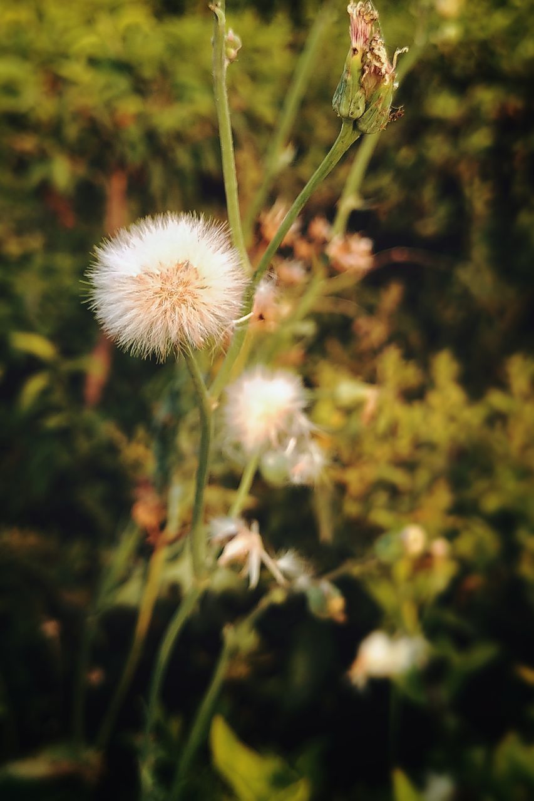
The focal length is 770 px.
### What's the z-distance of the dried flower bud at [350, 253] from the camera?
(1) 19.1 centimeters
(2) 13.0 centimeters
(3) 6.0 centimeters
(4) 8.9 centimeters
(1) 19.1 centimeters

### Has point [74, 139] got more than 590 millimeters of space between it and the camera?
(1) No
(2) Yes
(1) No

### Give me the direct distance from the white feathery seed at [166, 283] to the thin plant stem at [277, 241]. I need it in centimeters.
1.9 centimeters.

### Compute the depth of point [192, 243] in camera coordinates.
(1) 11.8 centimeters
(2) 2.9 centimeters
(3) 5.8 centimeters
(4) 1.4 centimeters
(1) 11.8 centimeters

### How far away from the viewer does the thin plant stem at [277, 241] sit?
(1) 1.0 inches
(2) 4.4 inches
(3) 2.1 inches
(2) 4.4 inches

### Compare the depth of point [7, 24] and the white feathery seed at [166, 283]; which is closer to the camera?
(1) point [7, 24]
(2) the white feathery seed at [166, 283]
(2) the white feathery seed at [166, 283]

